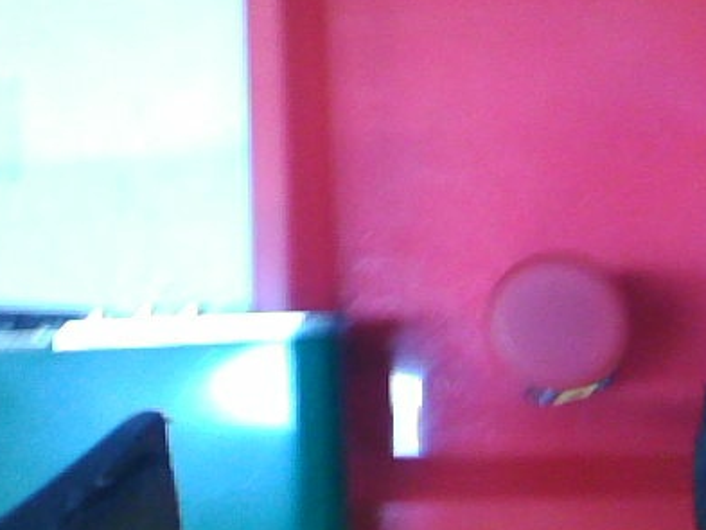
The distance from the camera to the spot at (6,345) is 262 millimeters.
The spot at (405,150) and the spot at (609,63) sit about 80 millimeters from each other.
The estimated depth of the spot at (121,282) from the camera is 330 millimeters.
The distance from the camera to the spot at (92,502) is 93 millimeters.
Measured from the camera, the spot at (609,63) is 309 millimeters away.
The z-distance from the camera to the spot at (114,58) is 342 millimeters.
